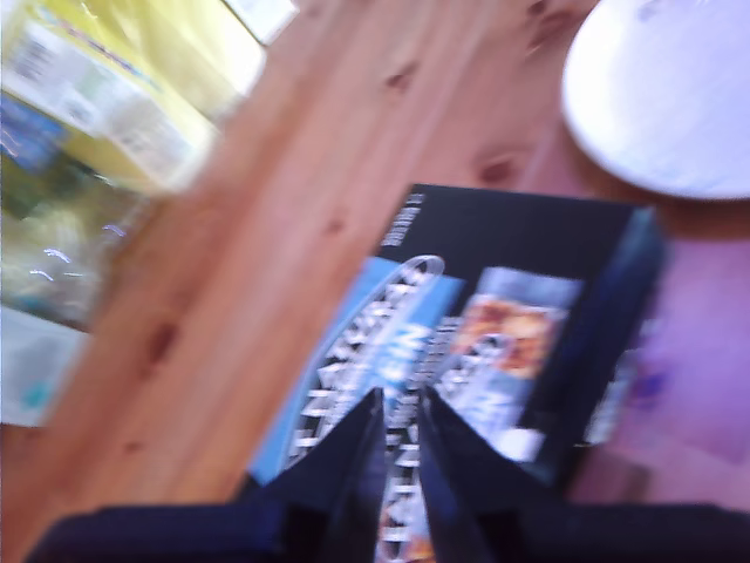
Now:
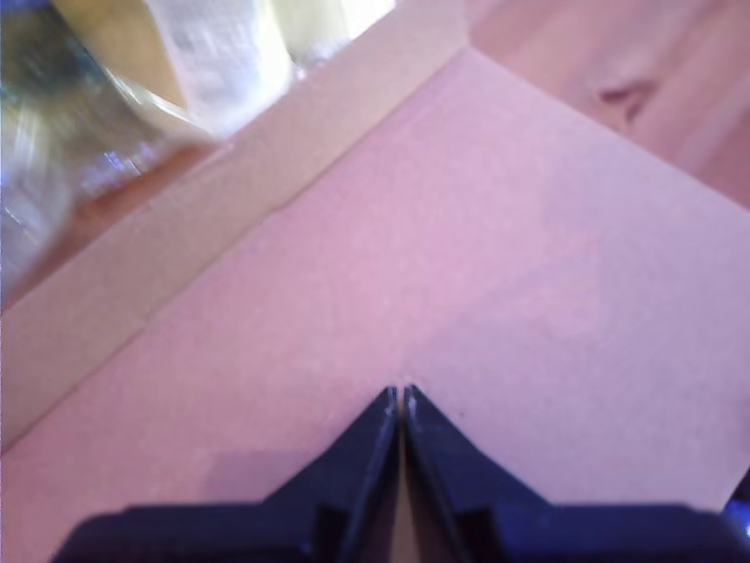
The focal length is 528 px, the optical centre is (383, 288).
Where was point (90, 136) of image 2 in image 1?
[103, 215]
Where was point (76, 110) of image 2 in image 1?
[89, 203]
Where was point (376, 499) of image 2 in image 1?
on the gripper
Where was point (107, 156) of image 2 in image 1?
[116, 223]
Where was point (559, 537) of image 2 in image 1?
on the gripper
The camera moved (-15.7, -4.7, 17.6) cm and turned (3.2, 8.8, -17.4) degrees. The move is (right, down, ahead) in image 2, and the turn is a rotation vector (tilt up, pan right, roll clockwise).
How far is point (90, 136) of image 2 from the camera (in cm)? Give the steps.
Match in image 1: (103, 215)
Lens distortion: small
Without the rotation = (103, 215) rotated by (-3.2, -8.8, 17.4) degrees = (29, 139)
Shift in x = 29 − 90 = -61 px
Pixels from centre = 29 − 383 = -354 px
Depth = (focal length × move right − pixels from centre × move ahead) ÷ shift = (528 × (-15.7) − (-354) × 17.6) ÷ (-61) = (-8289.6 − (-6230.4)) ÷ (-61) = -2059.2 ÷ (-61) = 33.8 cm
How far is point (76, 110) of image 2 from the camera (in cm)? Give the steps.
Match in image 1: (89, 203)
Lens distortion: small
Without the rotation = (89, 203) rotated by (-3.2, -8.8, 17.4) degrees = (18, 122)
Shift in x = 18 − 76 = -58 px
Pixels from centre = 18 − 383 = -365 px
Depth = (focal length × move right − pixels from centre × move ahead) ÷ shift = (528 × (-15.7) − (-365) × 17.6) ÷ (-58) = (-8289.6 − (-6424)) ÷ (-58) = -1865.6 ÷ (-58) = 32.2 cm
